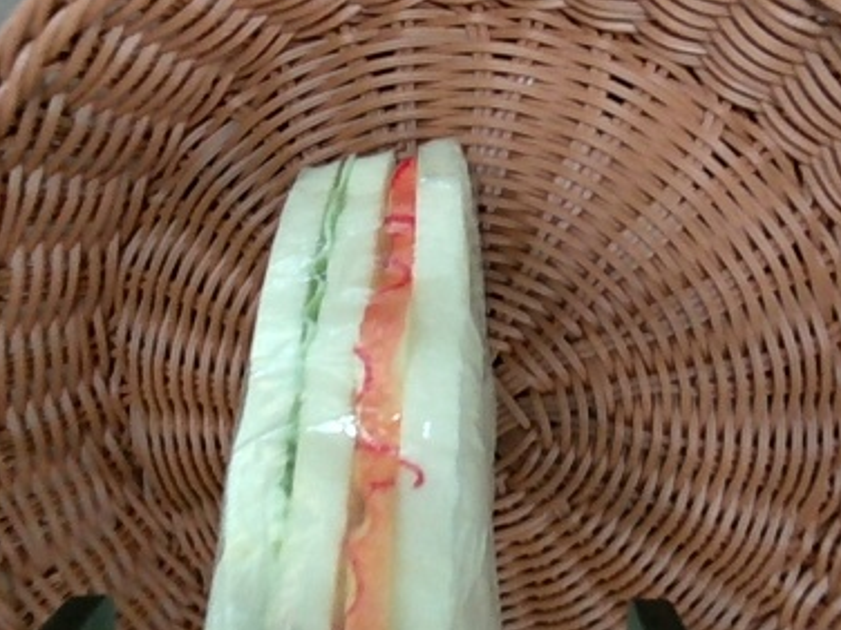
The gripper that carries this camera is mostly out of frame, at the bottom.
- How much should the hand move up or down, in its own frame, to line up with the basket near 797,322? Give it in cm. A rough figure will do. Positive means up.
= 4
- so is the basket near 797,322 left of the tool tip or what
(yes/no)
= No.
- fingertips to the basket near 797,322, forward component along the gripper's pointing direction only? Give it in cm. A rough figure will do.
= 8
